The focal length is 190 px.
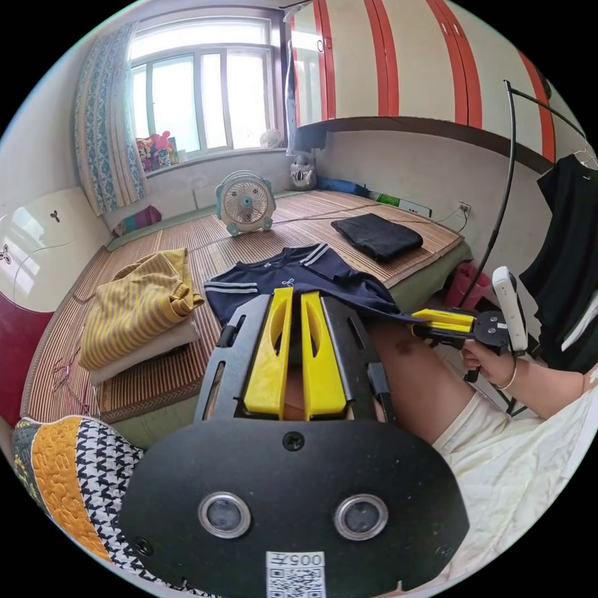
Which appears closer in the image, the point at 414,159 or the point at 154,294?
the point at 154,294

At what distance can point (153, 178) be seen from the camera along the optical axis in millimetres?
1181

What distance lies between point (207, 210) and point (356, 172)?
1.505 meters

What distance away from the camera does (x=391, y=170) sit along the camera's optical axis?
51.93 inches

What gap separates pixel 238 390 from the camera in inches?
2.55

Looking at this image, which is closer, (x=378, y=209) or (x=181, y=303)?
(x=181, y=303)

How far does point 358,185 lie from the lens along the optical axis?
1.540 m

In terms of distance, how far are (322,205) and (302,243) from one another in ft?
2.320

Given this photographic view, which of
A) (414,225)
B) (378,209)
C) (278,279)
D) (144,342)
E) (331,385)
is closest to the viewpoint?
(331,385)

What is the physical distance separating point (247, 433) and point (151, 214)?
2062mm

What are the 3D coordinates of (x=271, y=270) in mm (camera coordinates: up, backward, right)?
(103, -664, -98)

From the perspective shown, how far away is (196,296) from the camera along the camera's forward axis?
432 millimetres

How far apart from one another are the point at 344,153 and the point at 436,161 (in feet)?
3.110

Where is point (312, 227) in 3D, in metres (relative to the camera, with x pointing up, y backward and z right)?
(0.377, -0.950, 0.071)

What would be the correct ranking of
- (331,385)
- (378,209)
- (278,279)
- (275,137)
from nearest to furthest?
(331,385), (278,279), (378,209), (275,137)

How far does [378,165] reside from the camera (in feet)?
4.534

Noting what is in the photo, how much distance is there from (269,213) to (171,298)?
0.755m

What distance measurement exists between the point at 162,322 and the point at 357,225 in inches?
34.05

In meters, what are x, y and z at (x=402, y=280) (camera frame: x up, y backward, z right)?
(0.067, -0.612, 0.373)

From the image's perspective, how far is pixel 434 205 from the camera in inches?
46.23

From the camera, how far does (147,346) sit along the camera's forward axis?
32.5cm

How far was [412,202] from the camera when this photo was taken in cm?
132.7

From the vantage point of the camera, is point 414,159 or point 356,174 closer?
point 414,159
